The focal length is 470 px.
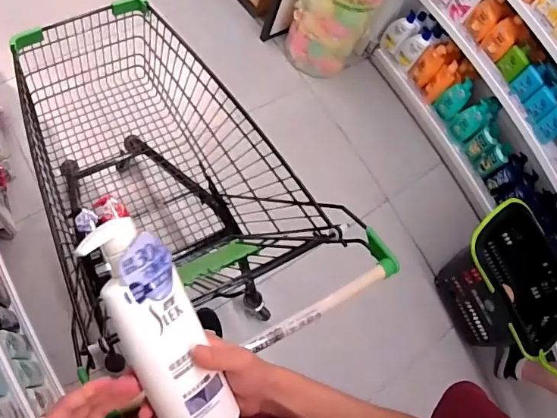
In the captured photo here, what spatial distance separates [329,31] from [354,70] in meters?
0.396

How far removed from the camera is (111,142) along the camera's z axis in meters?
1.190

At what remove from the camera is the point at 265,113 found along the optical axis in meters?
1.786

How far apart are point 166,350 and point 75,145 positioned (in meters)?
0.955

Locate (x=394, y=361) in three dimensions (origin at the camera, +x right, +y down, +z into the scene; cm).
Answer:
(47.1, 57.6, 169.2)

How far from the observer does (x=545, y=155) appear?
1587 millimetres

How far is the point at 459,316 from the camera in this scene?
1.771 meters

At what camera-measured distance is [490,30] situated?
60.15 inches

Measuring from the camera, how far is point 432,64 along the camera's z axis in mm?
1820

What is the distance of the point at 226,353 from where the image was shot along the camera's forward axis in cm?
38.7

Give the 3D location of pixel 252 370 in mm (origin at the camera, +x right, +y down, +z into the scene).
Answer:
(-18, 147, 409)

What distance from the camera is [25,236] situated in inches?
58.93

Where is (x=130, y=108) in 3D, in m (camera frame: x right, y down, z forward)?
(-0.401, -0.277, 1.207)

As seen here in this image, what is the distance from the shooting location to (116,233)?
352 millimetres

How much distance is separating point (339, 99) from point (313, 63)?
22.0cm

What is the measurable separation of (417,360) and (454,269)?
1.232 feet
